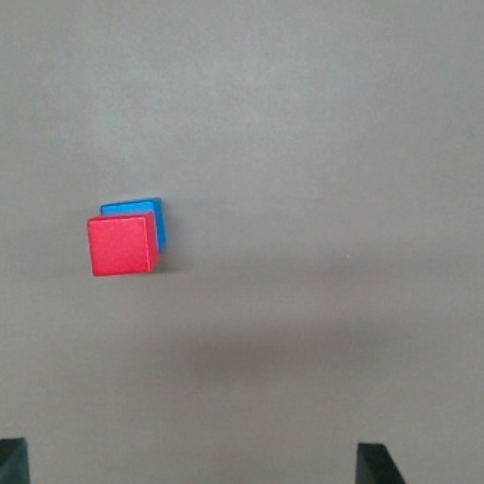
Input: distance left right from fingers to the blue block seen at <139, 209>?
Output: 7.3 centimeters to the left
